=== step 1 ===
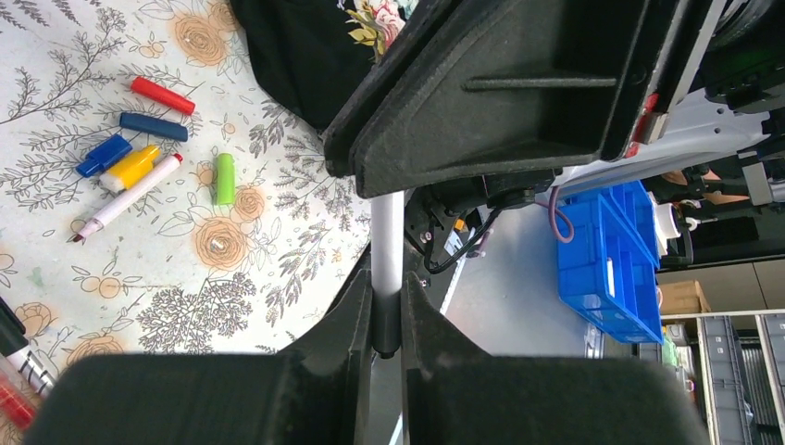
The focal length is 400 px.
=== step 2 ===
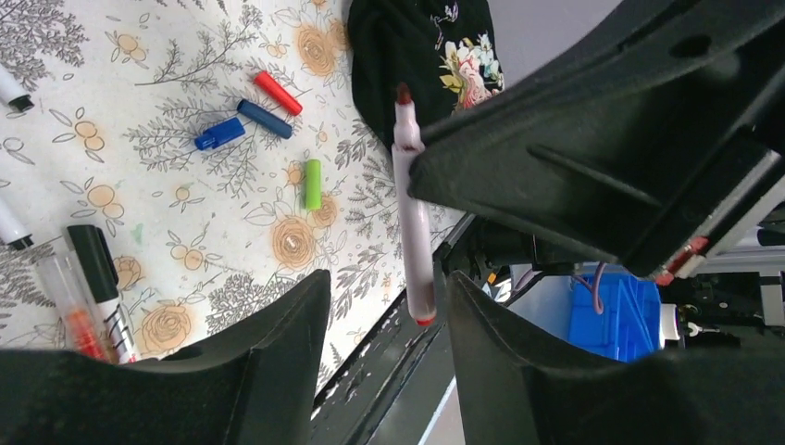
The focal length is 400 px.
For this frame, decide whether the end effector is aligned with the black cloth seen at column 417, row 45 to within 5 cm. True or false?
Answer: false
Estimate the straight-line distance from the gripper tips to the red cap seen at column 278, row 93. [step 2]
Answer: 21.4 cm from the fingertips.
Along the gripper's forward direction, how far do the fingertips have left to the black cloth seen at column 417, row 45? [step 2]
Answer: 30.8 cm more.
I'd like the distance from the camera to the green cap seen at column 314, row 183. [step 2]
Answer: 31.8 cm from the camera.
